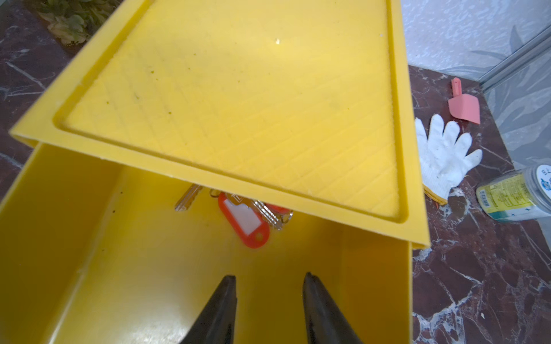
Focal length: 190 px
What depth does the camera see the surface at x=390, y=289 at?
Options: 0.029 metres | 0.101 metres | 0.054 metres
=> 0.101 metres
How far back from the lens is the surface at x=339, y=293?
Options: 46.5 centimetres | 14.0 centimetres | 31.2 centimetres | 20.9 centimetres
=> 14.0 centimetres
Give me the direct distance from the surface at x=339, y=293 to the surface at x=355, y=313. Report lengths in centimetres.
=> 1.9 centimetres
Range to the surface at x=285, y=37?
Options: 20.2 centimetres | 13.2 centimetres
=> 13.2 centimetres
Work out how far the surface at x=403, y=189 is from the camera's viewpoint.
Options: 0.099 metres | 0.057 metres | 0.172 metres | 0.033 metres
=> 0.099 metres
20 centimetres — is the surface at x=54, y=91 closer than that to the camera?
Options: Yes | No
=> Yes
